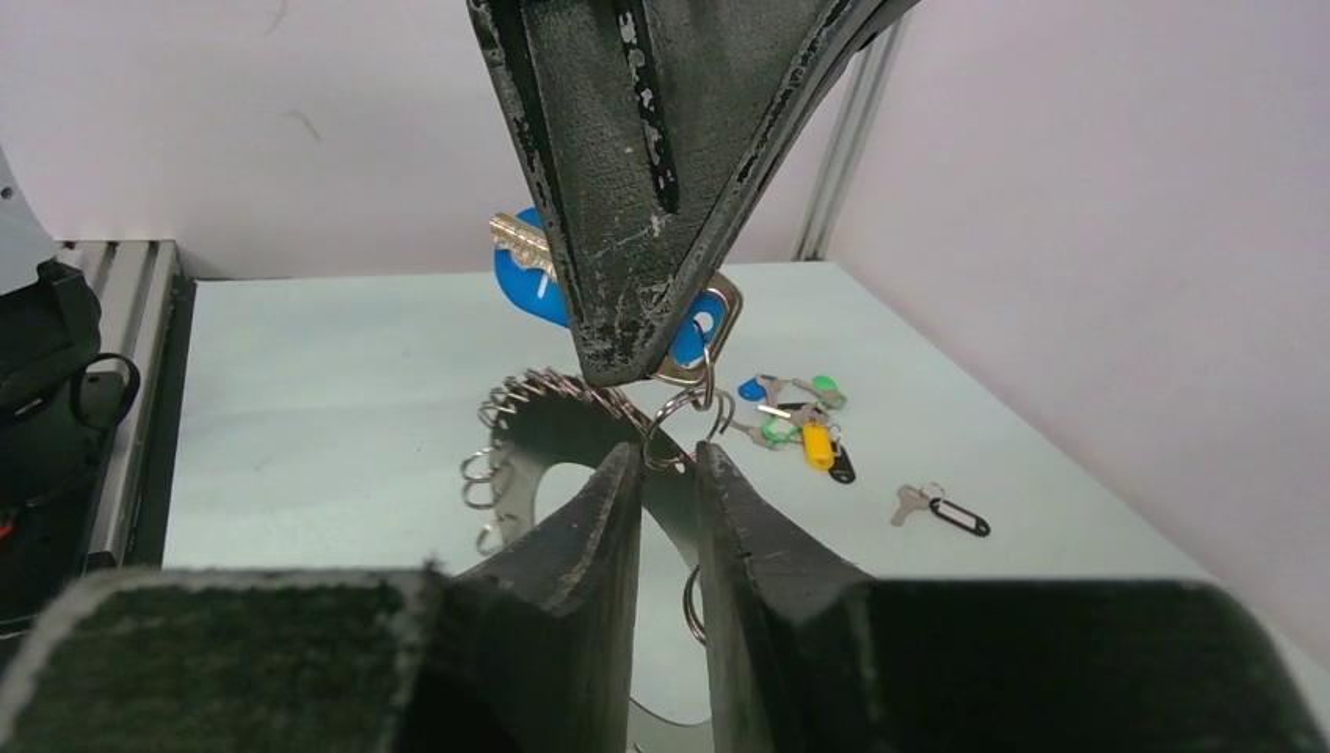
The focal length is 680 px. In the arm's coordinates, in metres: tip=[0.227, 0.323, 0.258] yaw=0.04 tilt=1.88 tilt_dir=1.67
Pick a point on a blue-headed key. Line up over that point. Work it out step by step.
Blue-headed key: pixel (524, 267)
Where the gripper would land: (668, 456)
Gap right in the image ≈ -0.035 m
Gap up in the image ≈ 0.004 m
Image right, in the arm's axes = (cos(yaw), sin(yaw)) = (cos(0.04), sin(0.04)) = (0.999, 0.040)
Image up, in the arm's axes = (-sin(yaw), cos(yaw)) = (-0.040, 0.999)
Move = gap right * image right + gap up * image up = -0.035 * (0.999, 0.040) + 0.004 * (-0.040, 0.999) = (-0.035, 0.003) m
Goal = tip + move = (0.227, 0.323) + (-0.035, 0.003) = (0.192, 0.326) m
Length of the move = sqrt((-0.035)^2 + 0.003^2) = 0.035 m
Lined up before moving (within 0.02 m)? 0.035 >= 0.02, so no
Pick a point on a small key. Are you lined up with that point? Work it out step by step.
Small key: pixel (912, 498)
Where the gripper would land: (668, 456)
Gap right in the image ≈ 0.242 m
Gap up in the image ≈ 0.285 m (as if seen from straight overhead; perspective puts the point's pixel below the landing spot)
Image right, in the arm's axes = (cos(yaw), sin(yaw)) = (cos(0.04), sin(0.04)) = (0.999, 0.040)
Image up, in the arm's axes = (-sin(yaw), cos(yaw)) = (-0.040, 0.999)
Move = gap right * image right + gap up * image up = 0.242 * (0.999, 0.040) + 0.285 * (-0.040, 0.999) = (0.230, 0.294) m
Goal = tip + move = (0.227, 0.323) + (0.230, 0.294) = (0.457, 0.617) m
Length of the move = sqrt(0.230^2 + 0.294^2) = 0.373 m
Lined up (within 0.02 m)? 0.373 >= 0.02, so no
